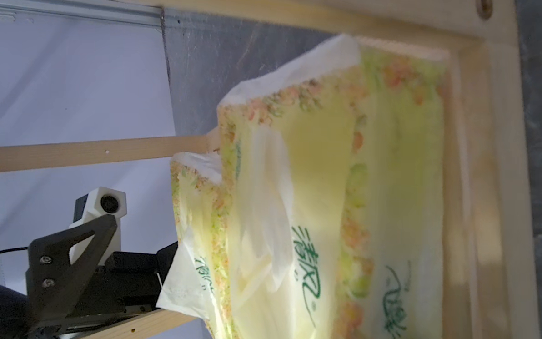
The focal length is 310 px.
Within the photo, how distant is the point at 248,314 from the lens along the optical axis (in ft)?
0.46

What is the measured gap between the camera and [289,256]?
0.11 metres

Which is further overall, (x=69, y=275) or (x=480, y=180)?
(x=69, y=275)

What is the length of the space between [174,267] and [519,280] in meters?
0.29

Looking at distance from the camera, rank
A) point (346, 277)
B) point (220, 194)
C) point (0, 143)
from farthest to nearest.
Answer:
point (0, 143)
point (220, 194)
point (346, 277)

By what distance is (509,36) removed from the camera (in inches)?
3.27

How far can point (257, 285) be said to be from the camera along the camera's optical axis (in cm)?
13.6

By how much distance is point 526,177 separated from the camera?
0.277 feet

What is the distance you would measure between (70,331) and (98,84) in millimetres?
482

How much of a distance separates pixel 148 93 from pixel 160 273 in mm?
429

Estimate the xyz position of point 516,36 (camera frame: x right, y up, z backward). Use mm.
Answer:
(74, 37, -85)

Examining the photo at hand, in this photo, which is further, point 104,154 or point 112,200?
point 112,200

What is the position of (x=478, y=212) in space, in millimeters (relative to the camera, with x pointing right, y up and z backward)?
(60, -11, -81)

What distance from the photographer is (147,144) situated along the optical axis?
0.30 metres

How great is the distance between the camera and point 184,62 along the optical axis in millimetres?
475

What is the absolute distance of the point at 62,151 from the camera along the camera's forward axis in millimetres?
289

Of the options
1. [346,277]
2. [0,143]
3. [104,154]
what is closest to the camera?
[346,277]

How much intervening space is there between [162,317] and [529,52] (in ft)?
1.11

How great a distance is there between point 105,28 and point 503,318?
745 millimetres

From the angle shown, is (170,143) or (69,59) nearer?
(170,143)

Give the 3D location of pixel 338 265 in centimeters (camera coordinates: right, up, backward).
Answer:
(1.9, -2.5, -8.3)

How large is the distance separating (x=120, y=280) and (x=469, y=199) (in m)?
0.33

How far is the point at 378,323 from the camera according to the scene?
0.08 meters
